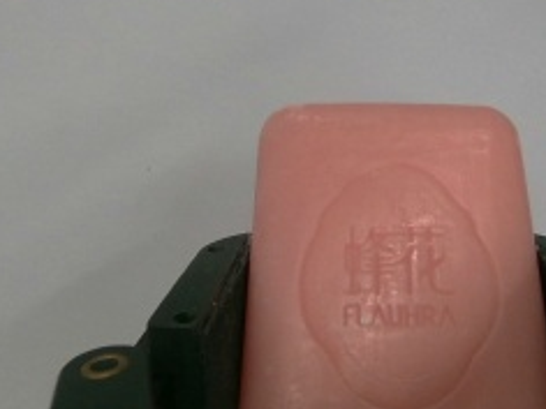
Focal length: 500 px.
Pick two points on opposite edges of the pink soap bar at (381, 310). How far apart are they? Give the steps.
Actual span: about 4.5 cm
Edges: (247, 310), (541, 312)
Span in pixels = sqrt((541 - 247)^2 + (312 - 310)^2) = 294 px
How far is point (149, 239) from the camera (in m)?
0.146
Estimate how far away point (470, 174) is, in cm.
7.8
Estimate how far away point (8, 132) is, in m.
0.157
